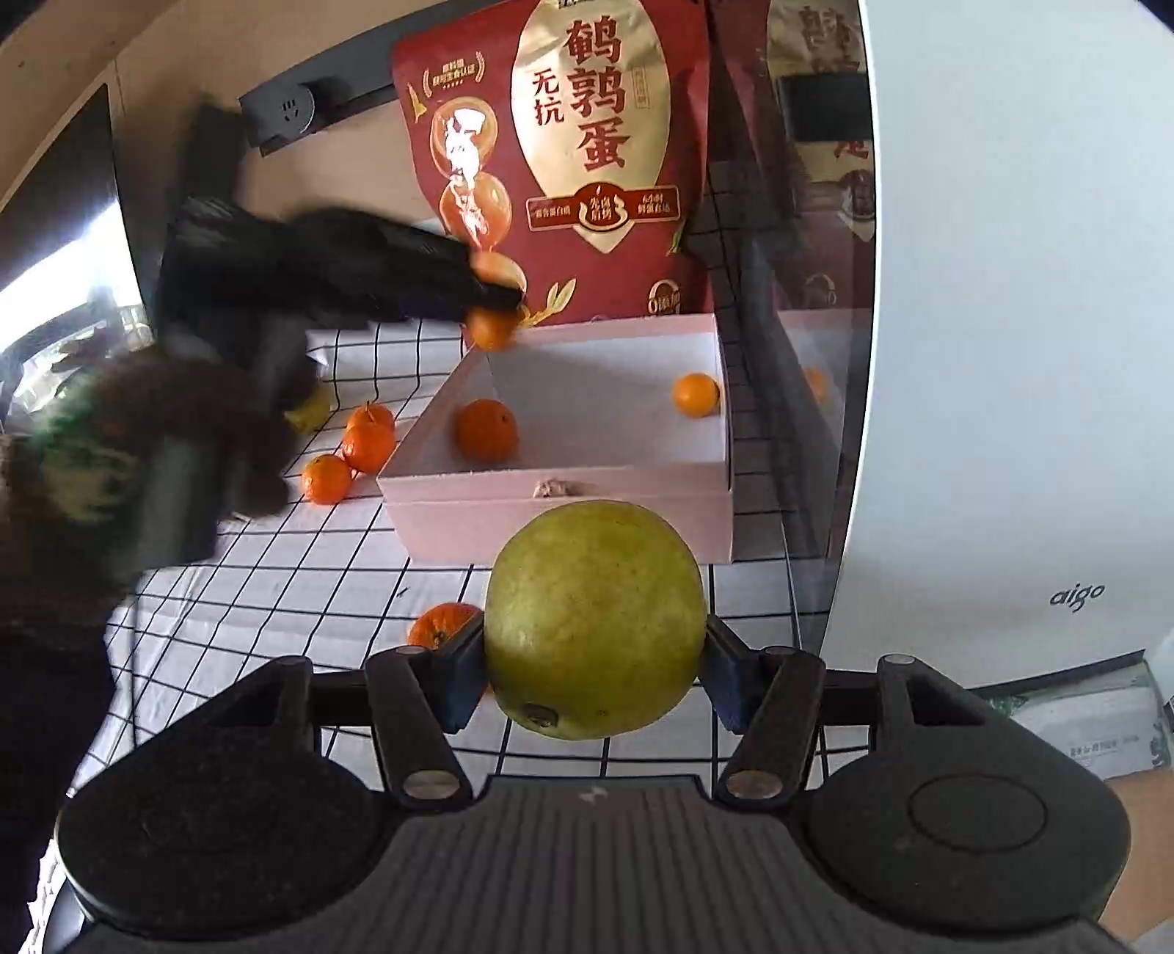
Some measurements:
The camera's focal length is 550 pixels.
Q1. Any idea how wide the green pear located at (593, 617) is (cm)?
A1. 4.7 cm

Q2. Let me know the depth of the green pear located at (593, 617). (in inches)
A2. 4.0 in

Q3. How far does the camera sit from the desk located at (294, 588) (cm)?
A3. 33.4 cm

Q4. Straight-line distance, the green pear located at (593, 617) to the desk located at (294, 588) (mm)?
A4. 315 mm

